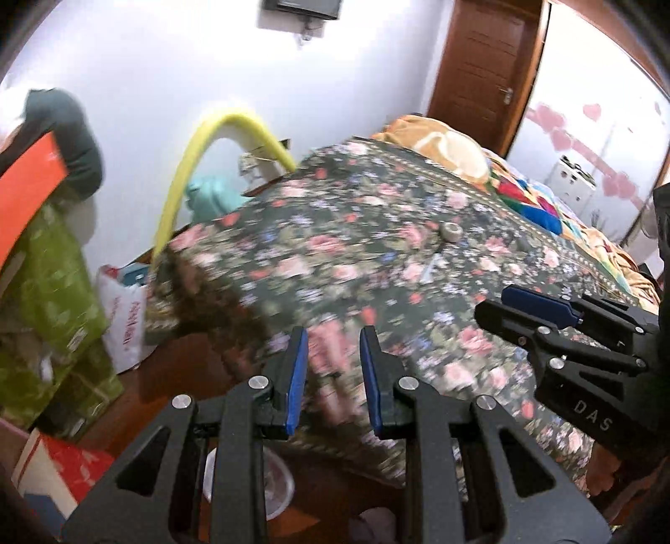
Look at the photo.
Say the depth of the surface at (383, 238).

0.412 m

what depth is the surface at (202, 165) at

0.856 m

Distance of the surface at (369, 121) from the lens?

1.702 m

